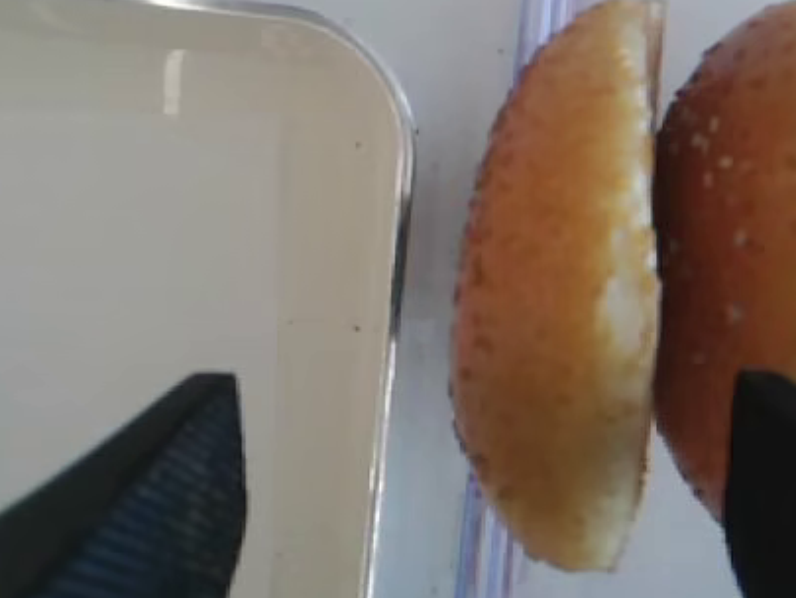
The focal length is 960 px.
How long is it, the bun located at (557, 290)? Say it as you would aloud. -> eighty-one millimetres
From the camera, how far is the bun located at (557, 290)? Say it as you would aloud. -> one hundred twenty-six millimetres
